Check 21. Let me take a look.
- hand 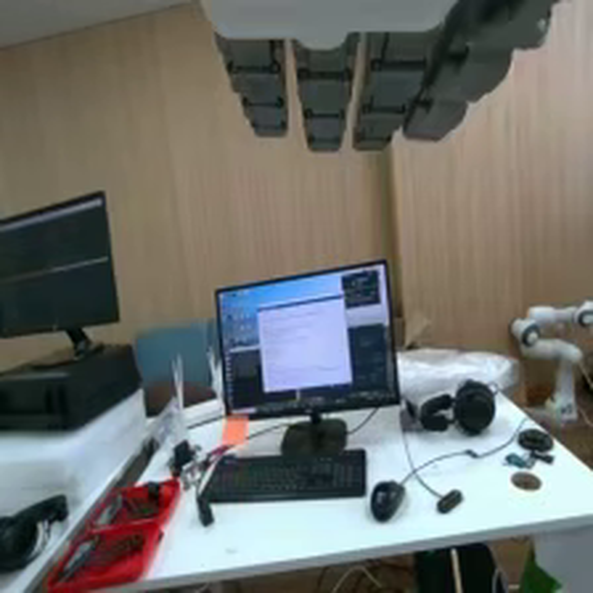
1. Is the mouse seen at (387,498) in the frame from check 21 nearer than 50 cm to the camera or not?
No
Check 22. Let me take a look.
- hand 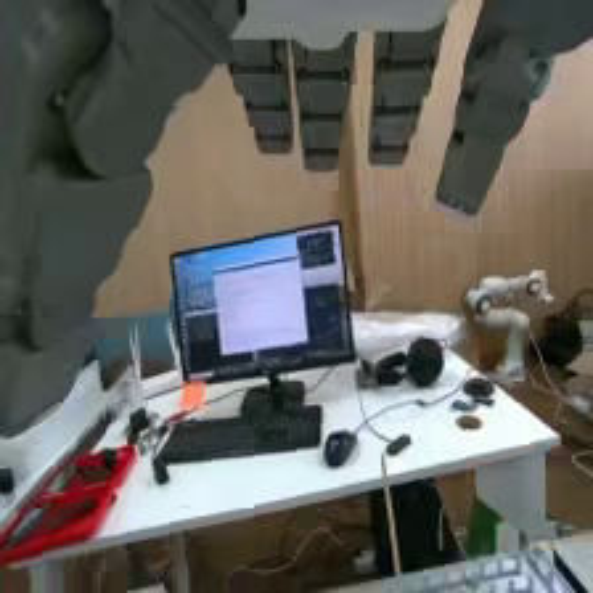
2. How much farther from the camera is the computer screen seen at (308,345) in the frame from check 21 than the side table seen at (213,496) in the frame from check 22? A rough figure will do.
30 cm
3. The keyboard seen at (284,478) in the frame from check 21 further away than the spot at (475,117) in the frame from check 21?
No
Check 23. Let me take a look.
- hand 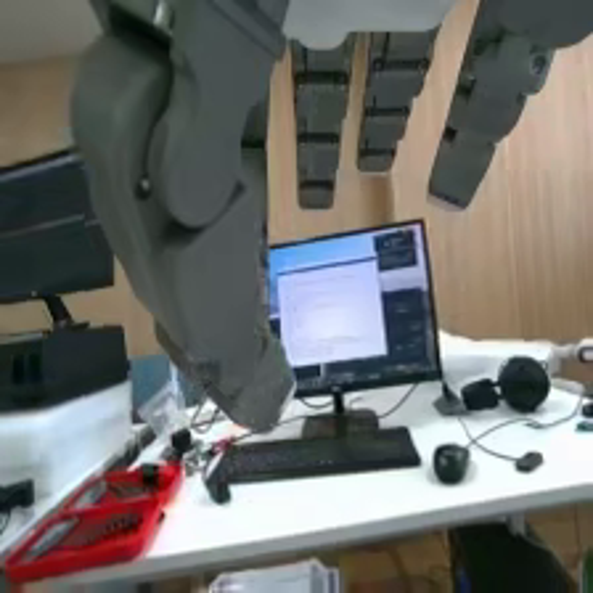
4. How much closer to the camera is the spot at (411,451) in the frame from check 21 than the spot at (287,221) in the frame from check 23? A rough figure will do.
163 cm
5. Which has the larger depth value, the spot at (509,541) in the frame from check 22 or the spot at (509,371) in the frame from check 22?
The spot at (509,371) in the frame from check 22
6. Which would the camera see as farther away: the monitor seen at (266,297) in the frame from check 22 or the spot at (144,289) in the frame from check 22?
The spot at (144,289) in the frame from check 22
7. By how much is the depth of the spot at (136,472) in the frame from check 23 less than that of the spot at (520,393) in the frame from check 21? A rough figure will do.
189 cm
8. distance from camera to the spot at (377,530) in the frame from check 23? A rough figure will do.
57 cm
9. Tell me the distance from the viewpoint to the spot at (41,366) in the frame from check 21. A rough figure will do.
120 cm
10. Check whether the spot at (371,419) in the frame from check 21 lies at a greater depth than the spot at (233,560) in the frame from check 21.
Yes
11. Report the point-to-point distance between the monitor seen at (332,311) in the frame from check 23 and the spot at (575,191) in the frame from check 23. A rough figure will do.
267 cm
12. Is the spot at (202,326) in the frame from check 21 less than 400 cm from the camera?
Yes
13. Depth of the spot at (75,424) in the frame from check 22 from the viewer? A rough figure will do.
120 cm
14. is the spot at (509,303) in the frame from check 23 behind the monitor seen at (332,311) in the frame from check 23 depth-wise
Yes
